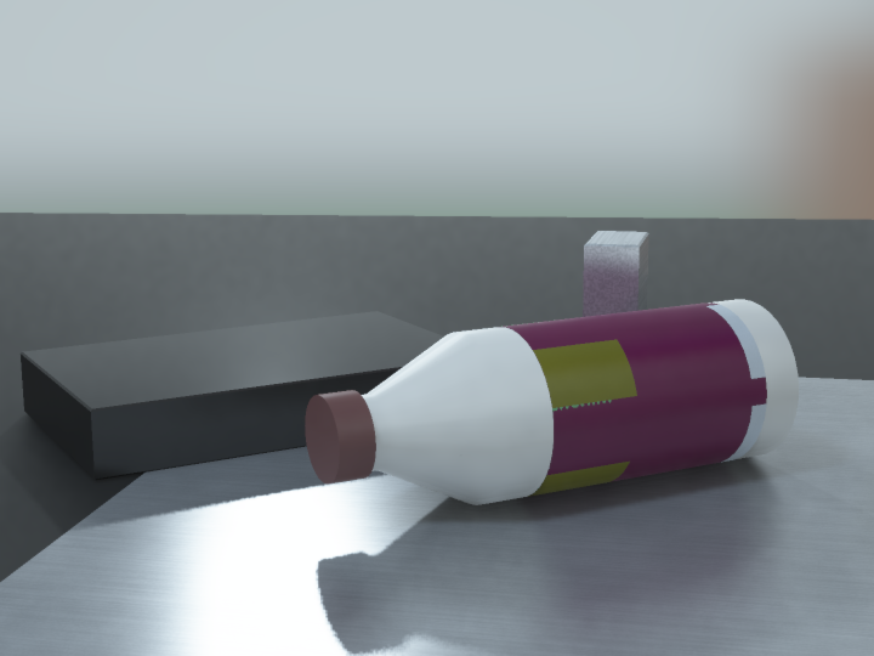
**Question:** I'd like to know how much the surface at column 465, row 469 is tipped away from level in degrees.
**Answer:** 67°

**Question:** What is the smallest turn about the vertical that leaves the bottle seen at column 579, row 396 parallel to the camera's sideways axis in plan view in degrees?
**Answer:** 27°

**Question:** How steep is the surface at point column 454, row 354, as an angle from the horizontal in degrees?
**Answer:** 30°

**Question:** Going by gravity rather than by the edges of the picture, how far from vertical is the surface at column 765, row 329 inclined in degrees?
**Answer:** 51°

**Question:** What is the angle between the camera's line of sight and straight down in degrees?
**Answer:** 78°

